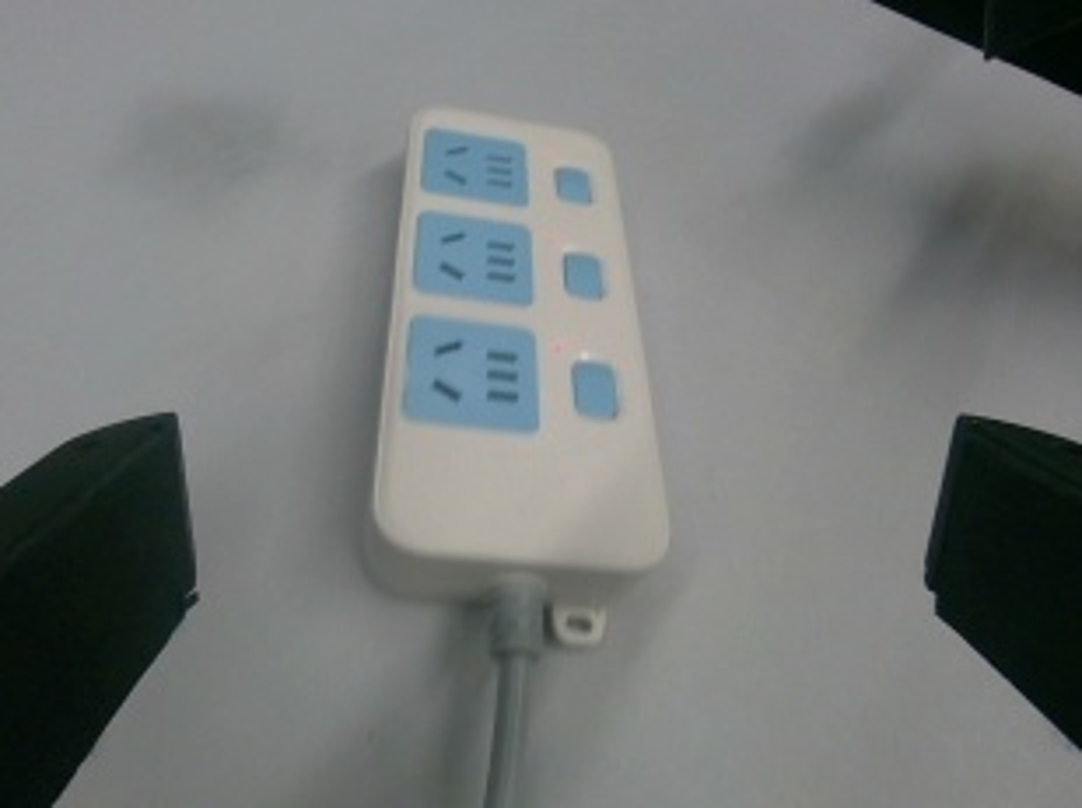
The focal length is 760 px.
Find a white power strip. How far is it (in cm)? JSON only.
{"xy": [519, 487], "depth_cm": 17.9}
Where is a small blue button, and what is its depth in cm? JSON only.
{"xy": [597, 397], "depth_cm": 19.9}
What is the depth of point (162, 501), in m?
0.08
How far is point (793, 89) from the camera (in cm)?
37.9
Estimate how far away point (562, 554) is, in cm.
17.0
